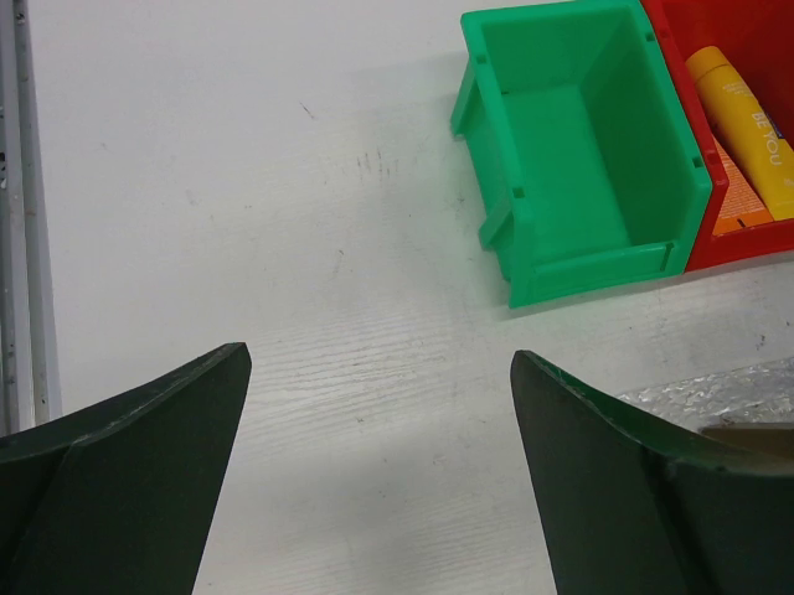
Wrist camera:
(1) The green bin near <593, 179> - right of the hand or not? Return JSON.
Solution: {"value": true}
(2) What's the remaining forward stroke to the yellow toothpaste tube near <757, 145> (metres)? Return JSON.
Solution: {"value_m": 0.216}
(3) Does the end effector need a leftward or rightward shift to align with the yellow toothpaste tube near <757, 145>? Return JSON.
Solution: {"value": "right"}
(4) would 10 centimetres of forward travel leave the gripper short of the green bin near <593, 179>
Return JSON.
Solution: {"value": true}
